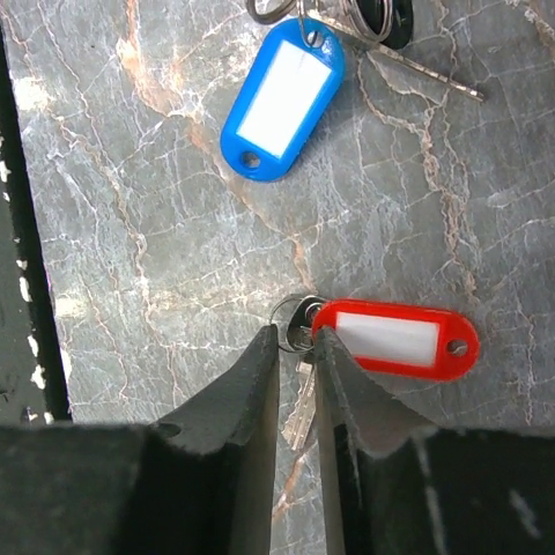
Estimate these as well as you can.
If you cropped rows off the top of the photo one at a time, which of the glossy tag at [295, 75] or the red-headed key at [414, 341] would disappear first?
=> the glossy tag
After img = np.flipud(img), which side of the glossy tag at [295, 75] is the red-headed key at [414, 341] on, left or right?
=> right
With the camera looking straight north, which compass direction, east or west, leads from the red-headed key at [414, 341] toward the glossy tag at [295, 75]?
=> west
